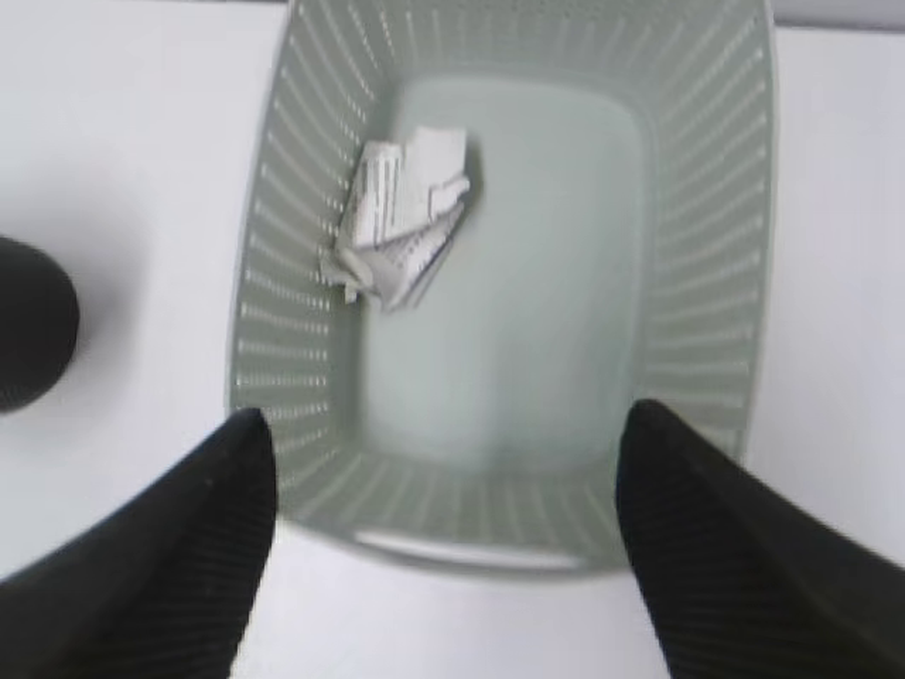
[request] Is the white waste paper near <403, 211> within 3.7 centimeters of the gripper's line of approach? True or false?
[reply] True.
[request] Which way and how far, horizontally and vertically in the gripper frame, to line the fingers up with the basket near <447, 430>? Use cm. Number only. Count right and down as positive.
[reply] (0.2, 8.4)
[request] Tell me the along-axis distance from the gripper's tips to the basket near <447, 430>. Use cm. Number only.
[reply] 13.2
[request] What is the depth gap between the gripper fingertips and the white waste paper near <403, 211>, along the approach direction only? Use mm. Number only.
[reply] 167
